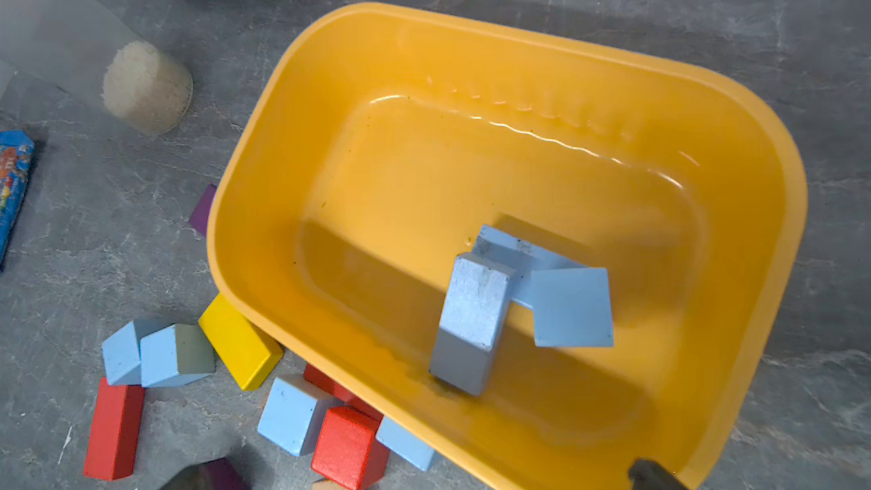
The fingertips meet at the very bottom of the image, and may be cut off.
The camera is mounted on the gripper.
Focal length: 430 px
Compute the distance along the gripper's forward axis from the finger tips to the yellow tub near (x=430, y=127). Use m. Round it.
0.20 m
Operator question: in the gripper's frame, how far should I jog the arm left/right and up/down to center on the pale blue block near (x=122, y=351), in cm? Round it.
Left: 20 cm / down: 10 cm
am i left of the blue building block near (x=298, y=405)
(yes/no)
No
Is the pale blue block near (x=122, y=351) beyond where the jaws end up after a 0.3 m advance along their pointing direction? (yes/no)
No
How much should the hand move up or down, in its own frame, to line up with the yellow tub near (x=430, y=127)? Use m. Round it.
Up: 0.03 m
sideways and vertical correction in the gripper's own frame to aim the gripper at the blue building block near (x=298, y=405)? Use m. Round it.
Left: 0.07 m / down: 0.09 m
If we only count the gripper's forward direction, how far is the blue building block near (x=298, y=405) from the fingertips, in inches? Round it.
4 in
